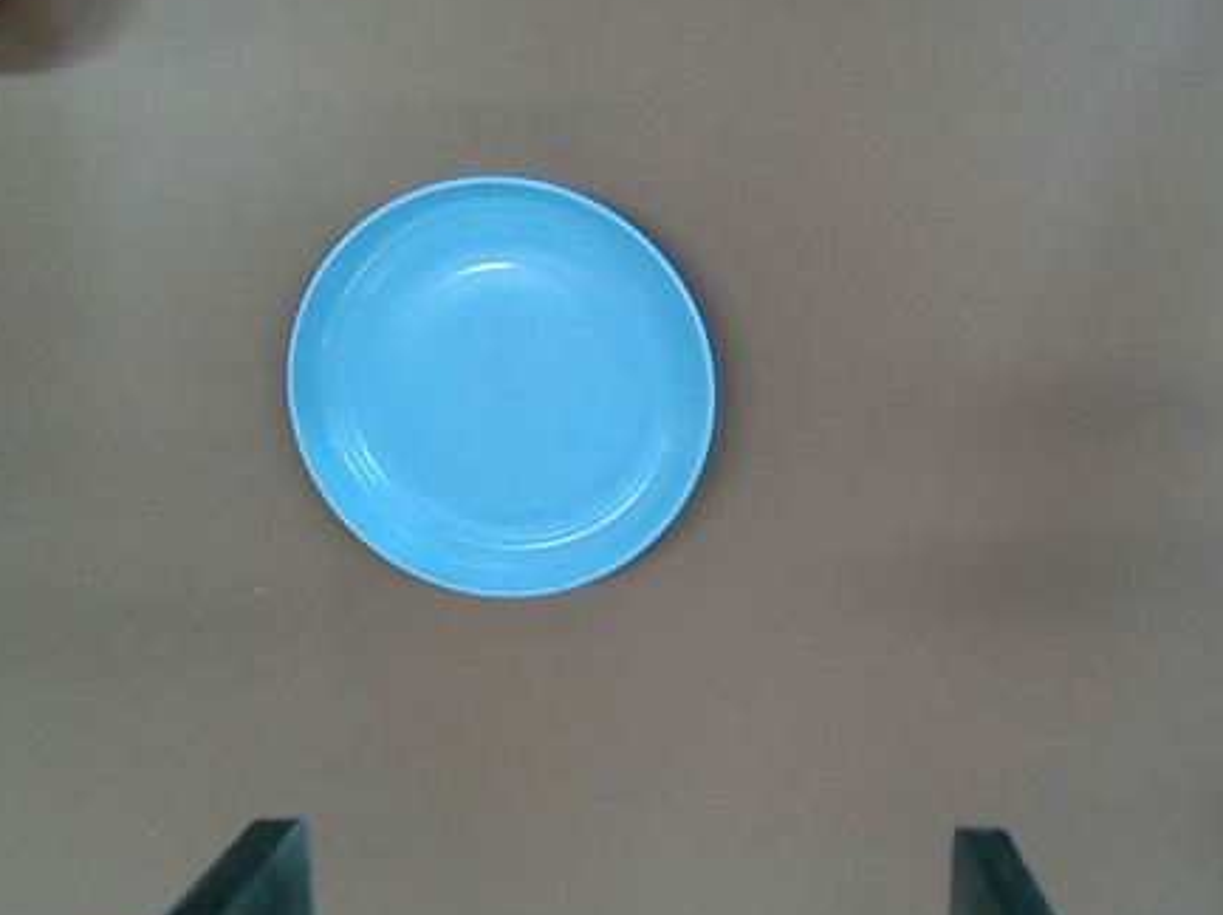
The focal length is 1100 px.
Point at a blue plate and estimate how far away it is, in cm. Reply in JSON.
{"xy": [501, 391], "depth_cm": 52.6}
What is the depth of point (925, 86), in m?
0.498
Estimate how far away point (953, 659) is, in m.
0.565
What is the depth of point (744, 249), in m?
0.516
